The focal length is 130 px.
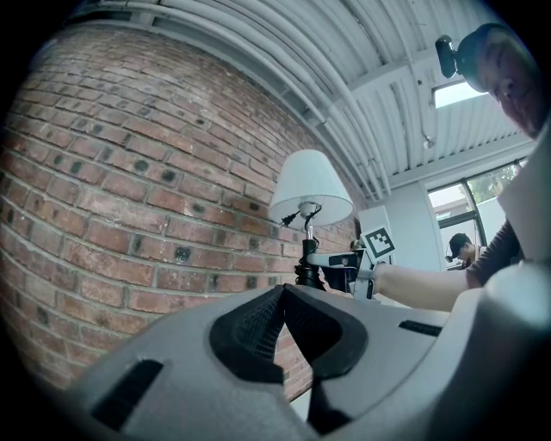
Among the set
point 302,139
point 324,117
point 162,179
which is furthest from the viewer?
point 324,117

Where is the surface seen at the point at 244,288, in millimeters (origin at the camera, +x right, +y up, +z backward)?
(-95, -190, -341)

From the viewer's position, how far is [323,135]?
1.166 metres

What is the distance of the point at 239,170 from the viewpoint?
1.372ft

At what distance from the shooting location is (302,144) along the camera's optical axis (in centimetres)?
81.8

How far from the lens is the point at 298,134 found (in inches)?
32.13

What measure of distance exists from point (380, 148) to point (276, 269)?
210.7 cm

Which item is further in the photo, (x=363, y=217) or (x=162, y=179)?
(x=363, y=217)

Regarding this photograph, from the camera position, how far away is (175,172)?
0.274m

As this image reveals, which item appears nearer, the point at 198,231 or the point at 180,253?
the point at 180,253

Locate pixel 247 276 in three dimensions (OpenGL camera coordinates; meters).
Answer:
(-0.089, -0.159, -0.356)

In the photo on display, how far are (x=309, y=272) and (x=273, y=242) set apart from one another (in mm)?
200

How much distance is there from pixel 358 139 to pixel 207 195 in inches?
61.56

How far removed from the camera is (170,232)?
0.247 m

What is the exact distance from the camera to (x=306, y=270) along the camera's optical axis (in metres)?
0.277

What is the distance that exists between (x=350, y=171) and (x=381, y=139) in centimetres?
62.1

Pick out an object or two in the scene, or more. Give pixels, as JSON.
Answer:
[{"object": "window", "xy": [494, 186]}]

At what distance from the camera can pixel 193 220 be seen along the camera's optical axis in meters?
0.290
